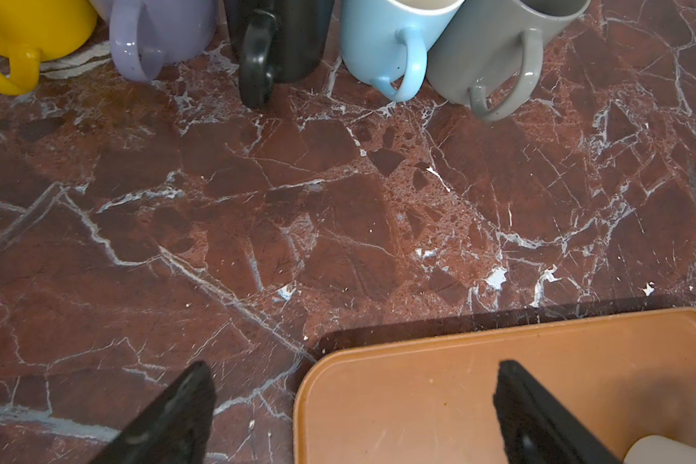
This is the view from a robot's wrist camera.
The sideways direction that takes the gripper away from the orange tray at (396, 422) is left.
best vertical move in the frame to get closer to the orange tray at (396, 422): down
